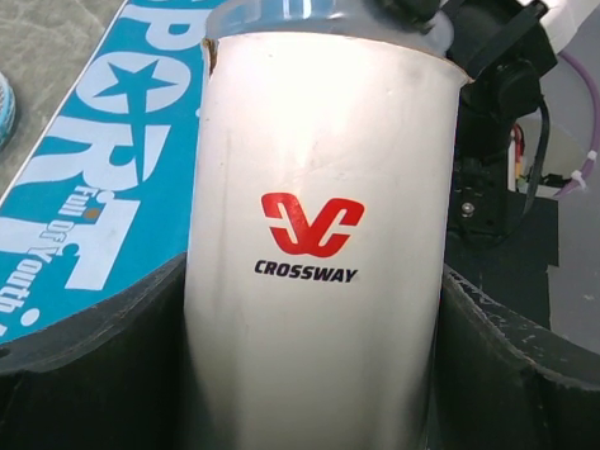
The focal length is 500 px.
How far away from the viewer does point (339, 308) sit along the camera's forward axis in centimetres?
9.7

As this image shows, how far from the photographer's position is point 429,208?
10.4 centimetres

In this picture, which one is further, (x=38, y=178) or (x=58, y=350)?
(x=38, y=178)

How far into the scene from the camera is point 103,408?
0.090 m

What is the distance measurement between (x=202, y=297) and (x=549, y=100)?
485 mm

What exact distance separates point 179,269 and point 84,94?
39.4 cm

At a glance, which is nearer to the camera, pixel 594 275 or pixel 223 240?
pixel 223 240

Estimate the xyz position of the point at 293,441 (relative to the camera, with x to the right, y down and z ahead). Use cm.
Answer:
(-0.1, 4.2, 9.8)

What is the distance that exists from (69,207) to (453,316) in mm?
342

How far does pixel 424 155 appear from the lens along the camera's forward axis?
0.330 feet

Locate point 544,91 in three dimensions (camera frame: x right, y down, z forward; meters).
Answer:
(0.252, -0.137, 0.488)

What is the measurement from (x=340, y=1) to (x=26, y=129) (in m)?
0.472

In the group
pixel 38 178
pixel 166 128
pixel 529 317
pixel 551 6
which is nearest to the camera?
pixel 551 6

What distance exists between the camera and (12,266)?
34.7 cm

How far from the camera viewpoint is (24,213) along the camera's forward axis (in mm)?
377

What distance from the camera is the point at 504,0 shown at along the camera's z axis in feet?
1.061

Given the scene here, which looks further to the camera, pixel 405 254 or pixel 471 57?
pixel 471 57

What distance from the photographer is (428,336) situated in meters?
0.109

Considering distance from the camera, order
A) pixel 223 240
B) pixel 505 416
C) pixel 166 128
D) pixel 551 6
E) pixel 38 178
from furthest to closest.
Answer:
pixel 166 128 → pixel 38 178 → pixel 551 6 → pixel 223 240 → pixel 505 416

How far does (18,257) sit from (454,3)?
1.154 feet

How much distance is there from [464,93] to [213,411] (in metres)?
0.314

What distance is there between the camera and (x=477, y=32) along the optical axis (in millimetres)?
325

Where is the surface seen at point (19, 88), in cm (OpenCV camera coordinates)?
(-28.5, -14.0, 51.9)
